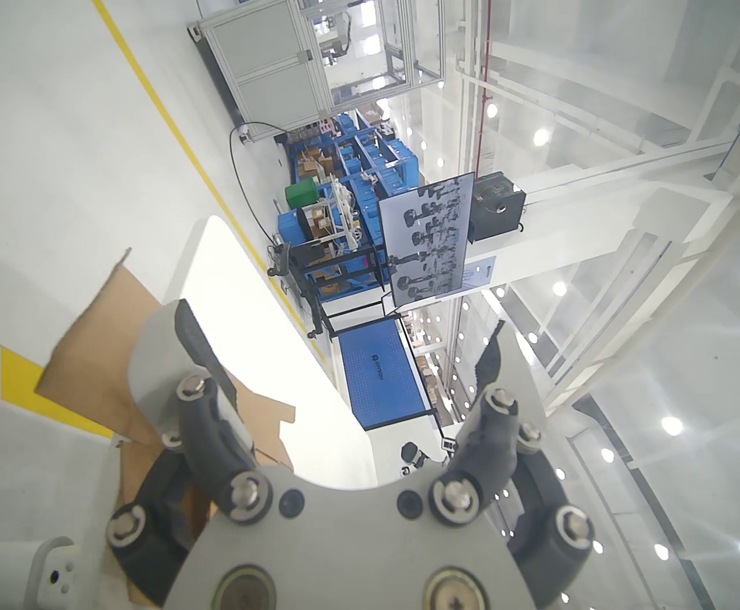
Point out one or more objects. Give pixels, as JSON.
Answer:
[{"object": "carton", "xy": [103, 341]}]

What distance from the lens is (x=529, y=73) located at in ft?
13.902

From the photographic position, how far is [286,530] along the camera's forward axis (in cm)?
5.2

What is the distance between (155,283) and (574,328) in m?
6.054

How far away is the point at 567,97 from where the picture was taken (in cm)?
382.9

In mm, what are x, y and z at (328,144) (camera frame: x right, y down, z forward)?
(-508, -3267, 5365)

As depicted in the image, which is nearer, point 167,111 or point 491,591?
point 491,591

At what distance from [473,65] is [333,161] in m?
3.304

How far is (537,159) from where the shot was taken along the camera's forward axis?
4.523 meters

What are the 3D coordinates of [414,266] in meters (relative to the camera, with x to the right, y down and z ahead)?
(0.605, -0.432, 2.753)

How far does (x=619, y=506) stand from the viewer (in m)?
3.985

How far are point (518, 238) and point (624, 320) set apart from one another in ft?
7.293

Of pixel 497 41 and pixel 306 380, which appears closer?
pixel 306 380

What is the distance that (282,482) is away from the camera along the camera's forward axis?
0.061m

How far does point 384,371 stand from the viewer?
151.83 inches

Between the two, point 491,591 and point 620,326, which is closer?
point 491,591

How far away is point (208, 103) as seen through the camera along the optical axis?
2047 millimetres

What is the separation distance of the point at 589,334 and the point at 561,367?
91.1cm
